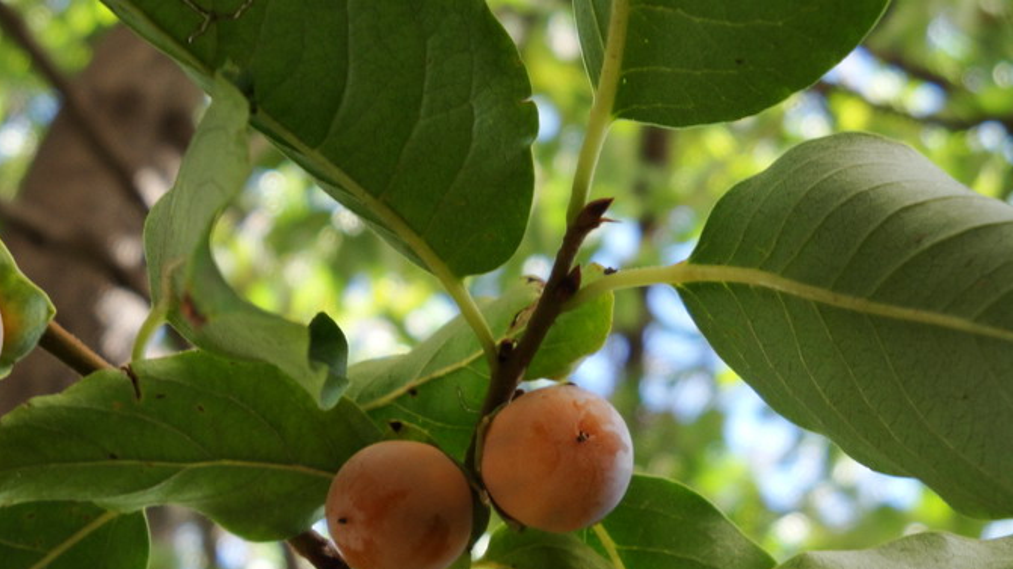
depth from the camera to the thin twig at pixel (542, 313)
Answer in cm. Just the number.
30.9

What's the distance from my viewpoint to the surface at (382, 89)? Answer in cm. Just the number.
29.8

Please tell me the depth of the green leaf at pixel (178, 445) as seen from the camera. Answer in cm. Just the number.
31.1

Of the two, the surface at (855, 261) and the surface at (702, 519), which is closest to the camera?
surface at (855, 261)

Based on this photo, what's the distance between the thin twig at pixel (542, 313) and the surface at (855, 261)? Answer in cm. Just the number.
5.2

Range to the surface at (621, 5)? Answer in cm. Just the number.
30.4

